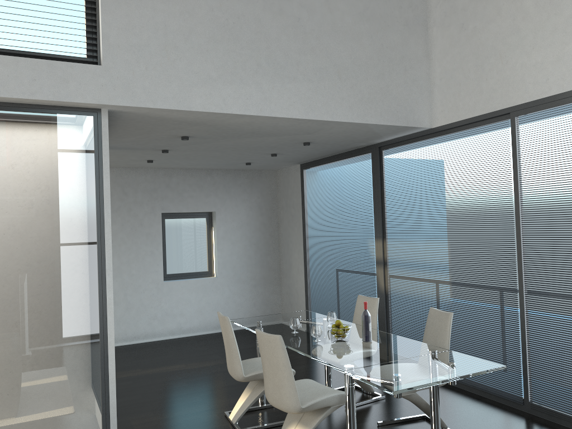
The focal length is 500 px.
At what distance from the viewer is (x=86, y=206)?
12.7 ft

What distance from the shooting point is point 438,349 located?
3744 millimetres

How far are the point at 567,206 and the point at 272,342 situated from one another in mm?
2589

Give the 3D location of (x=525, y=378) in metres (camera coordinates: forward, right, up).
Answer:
(4.35, 2.11, -1.44)

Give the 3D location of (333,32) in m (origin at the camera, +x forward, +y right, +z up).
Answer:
(4.78, 0.46, 1.76)

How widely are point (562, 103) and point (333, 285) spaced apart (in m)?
4.03

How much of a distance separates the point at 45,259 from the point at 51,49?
1613 mm

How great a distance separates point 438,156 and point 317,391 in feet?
9.26

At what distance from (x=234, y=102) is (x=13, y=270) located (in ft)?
7.16

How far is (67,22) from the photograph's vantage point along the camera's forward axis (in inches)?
153

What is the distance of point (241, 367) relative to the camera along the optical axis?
164 inches

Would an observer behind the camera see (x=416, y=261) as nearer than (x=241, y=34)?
No

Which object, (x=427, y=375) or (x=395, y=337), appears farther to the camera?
(x=395, y=337)

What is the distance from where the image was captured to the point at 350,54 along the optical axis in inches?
192

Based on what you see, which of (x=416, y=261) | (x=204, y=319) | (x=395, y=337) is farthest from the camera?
(x=204, y=319)

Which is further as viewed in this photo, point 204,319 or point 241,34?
point 204,319

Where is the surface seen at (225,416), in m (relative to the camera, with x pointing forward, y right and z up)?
(4.50, -0.55, -1.84)

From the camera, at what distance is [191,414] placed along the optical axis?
4584 mm

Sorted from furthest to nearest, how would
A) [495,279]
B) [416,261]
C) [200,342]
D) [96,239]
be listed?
[200,342]
[416,261]
[495,279]
[96,239]

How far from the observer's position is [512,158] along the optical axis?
4.42 metres

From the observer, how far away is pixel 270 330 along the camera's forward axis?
15.3 feet

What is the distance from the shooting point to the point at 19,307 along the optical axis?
3644mm

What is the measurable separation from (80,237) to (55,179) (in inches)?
18.8
